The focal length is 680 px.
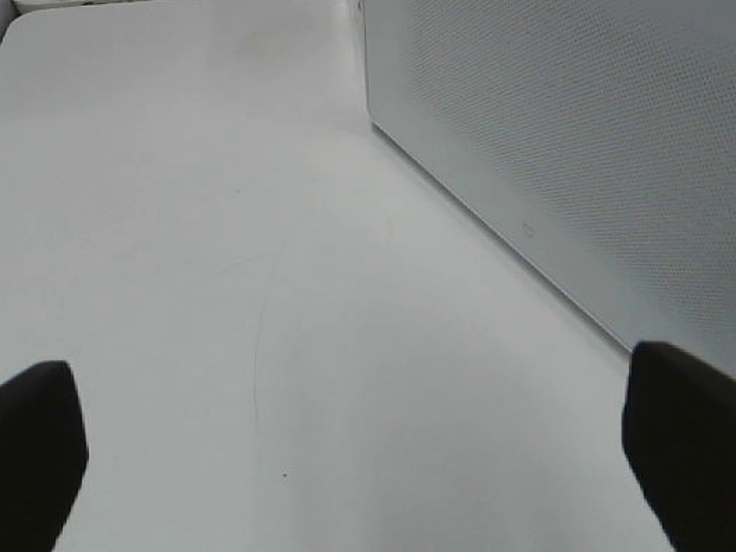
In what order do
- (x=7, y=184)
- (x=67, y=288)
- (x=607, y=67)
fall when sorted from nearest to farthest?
1. (x=607, y=67)
2. (x=67, y=288)
3. (x=7, y=184)

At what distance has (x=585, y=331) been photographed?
428 mm

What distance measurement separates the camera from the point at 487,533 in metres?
0.360

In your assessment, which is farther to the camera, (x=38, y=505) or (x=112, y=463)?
(x=112, y=463)

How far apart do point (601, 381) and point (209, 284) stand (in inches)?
10.07

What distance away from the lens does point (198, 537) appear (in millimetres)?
365

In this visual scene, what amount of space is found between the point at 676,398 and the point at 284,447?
1.018 feet

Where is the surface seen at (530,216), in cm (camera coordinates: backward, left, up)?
(-42.2, -10.0, 3.7)

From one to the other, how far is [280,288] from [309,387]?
0.077 m

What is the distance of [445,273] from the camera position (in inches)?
18.10

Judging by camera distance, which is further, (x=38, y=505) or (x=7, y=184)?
(x=7, y=184)

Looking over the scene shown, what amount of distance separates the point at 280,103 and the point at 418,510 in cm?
35.4

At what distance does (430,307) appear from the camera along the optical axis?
44.4cm

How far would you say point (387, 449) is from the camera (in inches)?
15.28

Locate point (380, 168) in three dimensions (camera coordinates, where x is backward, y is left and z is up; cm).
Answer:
(-52.2, -1.0, 8.2)

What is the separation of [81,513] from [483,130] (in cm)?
31.4

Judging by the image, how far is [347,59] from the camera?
60.7 cm

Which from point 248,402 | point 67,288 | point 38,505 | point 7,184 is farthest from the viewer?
point 7,184

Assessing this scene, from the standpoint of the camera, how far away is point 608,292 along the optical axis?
39.7 centimetres

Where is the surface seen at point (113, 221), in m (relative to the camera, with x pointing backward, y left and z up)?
(-0.502, 0.187, 0.040)

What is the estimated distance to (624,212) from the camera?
0.349m

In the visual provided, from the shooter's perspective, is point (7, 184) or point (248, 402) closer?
point (248, 402)

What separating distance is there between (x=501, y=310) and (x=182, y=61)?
0.378 meters
